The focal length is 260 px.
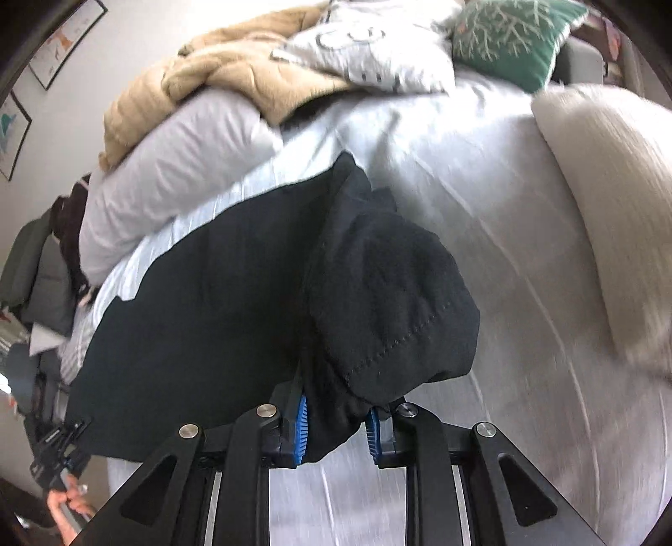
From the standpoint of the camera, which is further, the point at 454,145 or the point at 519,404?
the point at 454,145

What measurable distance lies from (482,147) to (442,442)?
12.74 inches

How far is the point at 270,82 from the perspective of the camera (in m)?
0.36

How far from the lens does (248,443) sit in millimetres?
61

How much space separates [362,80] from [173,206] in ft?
1.63

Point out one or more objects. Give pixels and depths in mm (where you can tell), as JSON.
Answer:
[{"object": "bedspread", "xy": [495, 235], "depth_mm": 197}, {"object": "green cushion", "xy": [512, 38]}, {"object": "cream blanket", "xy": [609, 202]}, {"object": "patterned white pillow", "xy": [378, 50]}, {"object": "tan blanket", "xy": [218, 80]}]

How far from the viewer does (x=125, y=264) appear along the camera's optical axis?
528mm

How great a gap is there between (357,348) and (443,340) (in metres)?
0.03

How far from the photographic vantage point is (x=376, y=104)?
0.39m

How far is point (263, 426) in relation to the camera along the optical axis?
0.07 metres

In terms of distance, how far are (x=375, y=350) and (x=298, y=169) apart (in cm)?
38.3

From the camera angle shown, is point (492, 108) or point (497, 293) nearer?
point (497, 293)

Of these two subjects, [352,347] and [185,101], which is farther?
[185,101]

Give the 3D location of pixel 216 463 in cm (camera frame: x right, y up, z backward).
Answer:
(-3.7, -5.3, -6.1)

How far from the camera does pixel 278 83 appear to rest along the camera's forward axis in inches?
14.45

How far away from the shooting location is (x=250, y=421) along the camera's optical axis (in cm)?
7.2

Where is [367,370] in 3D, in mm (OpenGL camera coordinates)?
(11, -27, -86)

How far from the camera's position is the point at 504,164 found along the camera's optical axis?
22.0 cm
